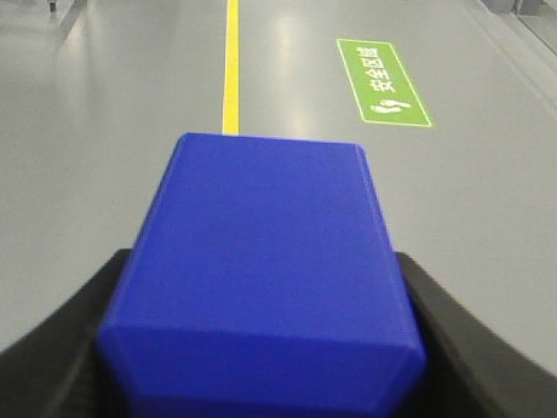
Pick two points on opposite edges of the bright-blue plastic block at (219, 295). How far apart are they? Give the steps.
Actual size ~ 4.5 cm
Opposite edges: (115, 295), (406, 295)
Size in the image = 406 - 115 = 291 px
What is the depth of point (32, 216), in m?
1.56
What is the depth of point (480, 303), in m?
1.49
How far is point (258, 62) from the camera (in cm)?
248.5
